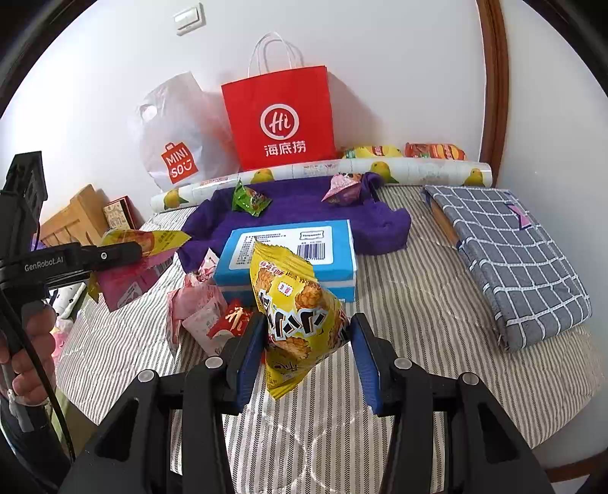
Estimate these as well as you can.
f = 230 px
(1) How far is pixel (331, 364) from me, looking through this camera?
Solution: 20.9 cm
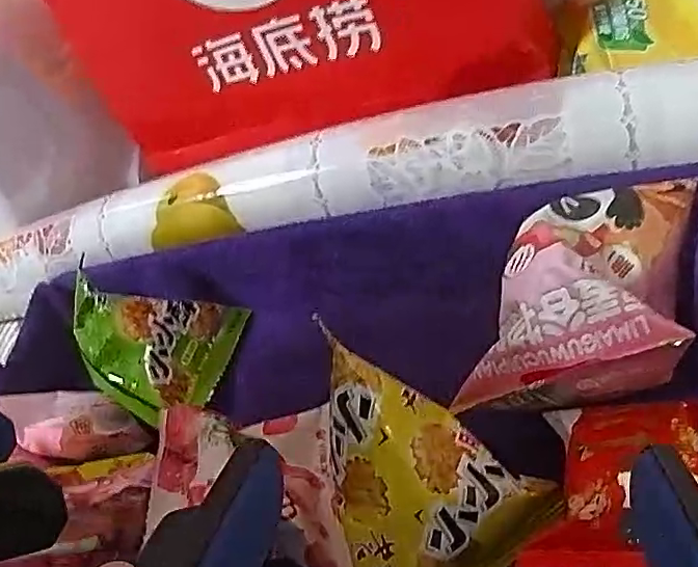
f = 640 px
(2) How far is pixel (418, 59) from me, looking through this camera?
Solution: 26.4 cm
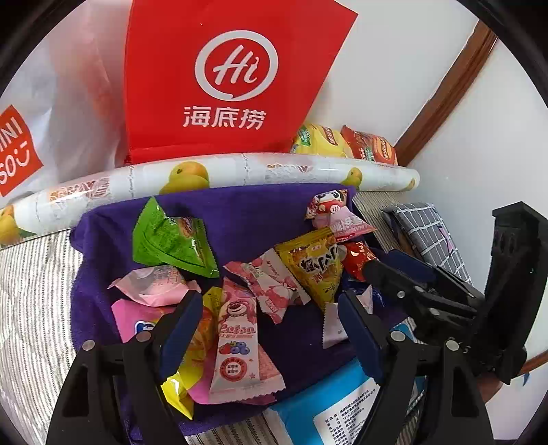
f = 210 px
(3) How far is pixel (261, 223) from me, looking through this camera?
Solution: 24.7 cm
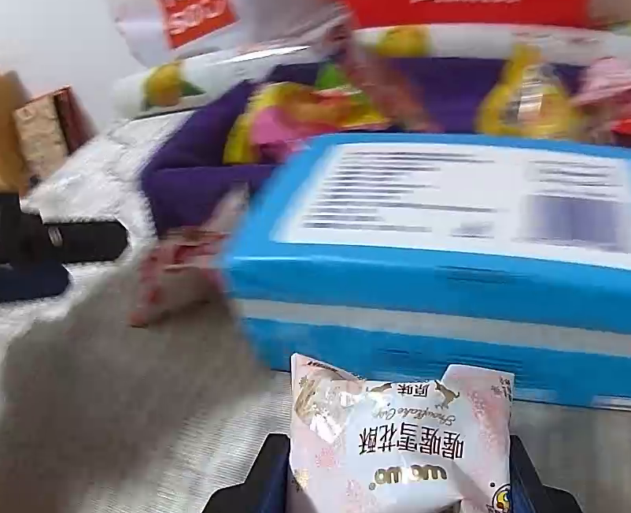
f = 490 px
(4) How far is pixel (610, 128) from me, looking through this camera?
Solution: 22.7 cm
